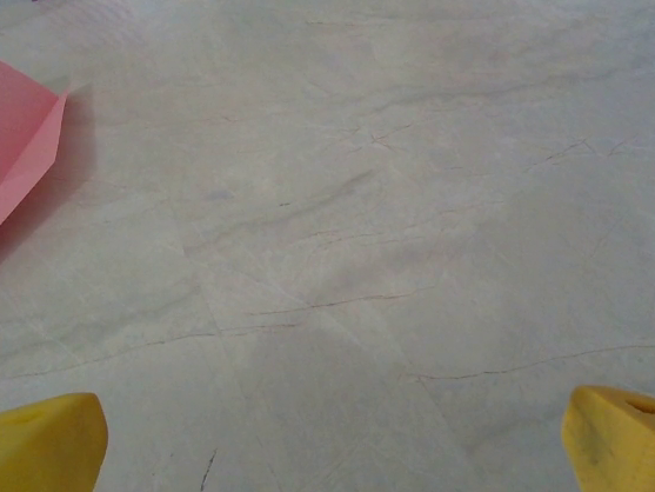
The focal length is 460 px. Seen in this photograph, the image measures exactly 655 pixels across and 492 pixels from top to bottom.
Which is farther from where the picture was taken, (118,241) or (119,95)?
(119,95)

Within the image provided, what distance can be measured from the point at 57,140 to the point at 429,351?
0.751 feet

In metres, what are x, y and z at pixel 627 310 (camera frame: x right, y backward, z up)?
(0.110, -0.168, -0.023)

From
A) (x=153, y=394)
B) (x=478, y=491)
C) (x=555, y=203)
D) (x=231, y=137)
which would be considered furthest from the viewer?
(x=231, y=137)

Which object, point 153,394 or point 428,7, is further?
point 428,7

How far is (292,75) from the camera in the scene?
283mm

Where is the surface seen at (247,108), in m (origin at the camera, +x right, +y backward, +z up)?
(-0.046, -0.267, 0.080)

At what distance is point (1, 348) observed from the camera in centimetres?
18.6

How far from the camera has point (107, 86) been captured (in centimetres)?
29.7

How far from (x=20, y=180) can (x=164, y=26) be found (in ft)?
0.557

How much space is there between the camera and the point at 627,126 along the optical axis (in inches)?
8.86

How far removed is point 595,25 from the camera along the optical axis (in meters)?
0.281

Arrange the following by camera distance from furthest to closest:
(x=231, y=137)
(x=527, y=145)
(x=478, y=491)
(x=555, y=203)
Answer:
(x=231, y=137) > (x=527, y=145) > (x=555, y=203) > (x=478, y=491)

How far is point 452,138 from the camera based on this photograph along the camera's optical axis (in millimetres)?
234

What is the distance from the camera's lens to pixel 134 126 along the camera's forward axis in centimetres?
26.9

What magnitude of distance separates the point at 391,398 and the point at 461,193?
3.97 inches

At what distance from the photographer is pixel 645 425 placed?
7.2 cm

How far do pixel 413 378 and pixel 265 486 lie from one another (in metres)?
0.060

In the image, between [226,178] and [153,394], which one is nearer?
[153,394]

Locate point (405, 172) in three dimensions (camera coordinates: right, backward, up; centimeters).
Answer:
(3.7, -22.3, 3.6)

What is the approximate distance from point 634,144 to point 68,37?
38.4 centimetres

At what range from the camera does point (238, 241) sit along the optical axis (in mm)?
207

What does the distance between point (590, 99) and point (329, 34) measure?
6.56 inches
